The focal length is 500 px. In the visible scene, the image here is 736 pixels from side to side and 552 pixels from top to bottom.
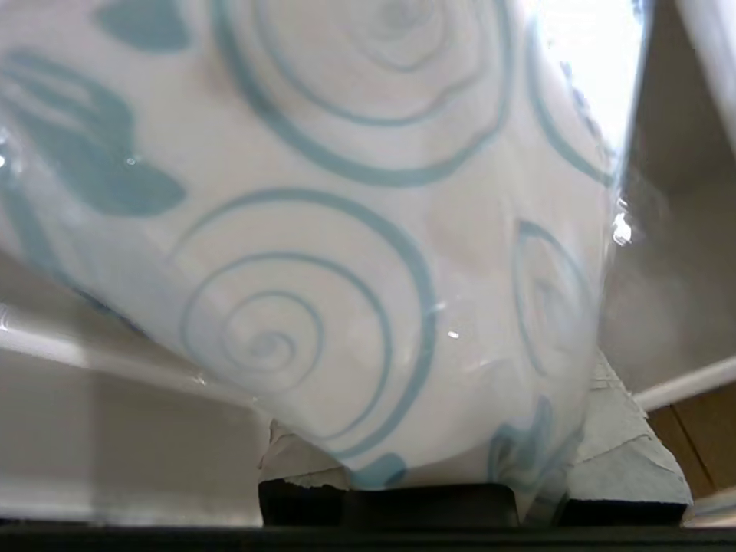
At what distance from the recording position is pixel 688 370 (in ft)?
1.06

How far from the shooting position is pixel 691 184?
0.34 metres

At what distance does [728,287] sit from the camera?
326mm

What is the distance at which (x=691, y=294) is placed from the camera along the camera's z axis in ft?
1.12

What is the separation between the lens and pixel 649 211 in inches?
14.23

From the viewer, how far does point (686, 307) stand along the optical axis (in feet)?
1.12

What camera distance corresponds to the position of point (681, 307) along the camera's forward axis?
0.34 metres

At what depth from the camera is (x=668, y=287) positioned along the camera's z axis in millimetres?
356

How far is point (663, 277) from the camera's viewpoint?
1.187 feet
